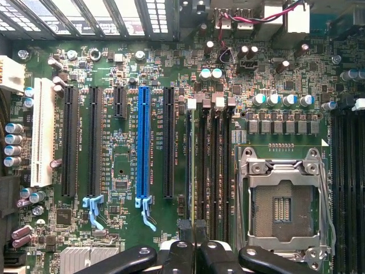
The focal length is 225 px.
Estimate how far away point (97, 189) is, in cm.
18.4
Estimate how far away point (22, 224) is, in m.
0.19
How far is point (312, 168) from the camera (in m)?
0.19
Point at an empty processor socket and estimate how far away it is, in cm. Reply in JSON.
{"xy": [285, 200], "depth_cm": 18.8}
